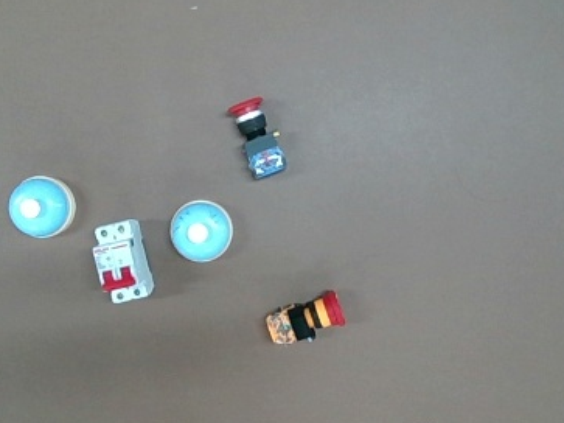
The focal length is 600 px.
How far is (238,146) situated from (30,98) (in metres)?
0.222

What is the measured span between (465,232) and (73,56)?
447 mm

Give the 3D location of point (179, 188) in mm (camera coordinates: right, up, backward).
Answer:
(-108, 24, -629)

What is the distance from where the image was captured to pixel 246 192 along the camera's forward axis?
0.630 m

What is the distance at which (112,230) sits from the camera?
0.587m

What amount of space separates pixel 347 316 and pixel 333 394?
0.282ft

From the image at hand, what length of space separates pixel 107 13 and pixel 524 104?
1.448 ft

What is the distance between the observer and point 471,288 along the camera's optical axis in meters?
0.641

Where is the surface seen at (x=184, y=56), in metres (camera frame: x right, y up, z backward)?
(-0.101, 0.159, -0.620)

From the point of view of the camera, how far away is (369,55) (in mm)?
624

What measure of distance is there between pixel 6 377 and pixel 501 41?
63.1 centimetres

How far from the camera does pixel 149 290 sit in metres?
0.598

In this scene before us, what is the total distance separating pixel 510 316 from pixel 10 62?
589 mm

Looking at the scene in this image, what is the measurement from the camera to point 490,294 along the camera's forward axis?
0.642m

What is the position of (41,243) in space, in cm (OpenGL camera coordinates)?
(-25.5, -3.4, -62.8)

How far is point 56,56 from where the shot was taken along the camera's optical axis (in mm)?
617

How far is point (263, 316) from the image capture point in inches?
25.14

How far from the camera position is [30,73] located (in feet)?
2.024
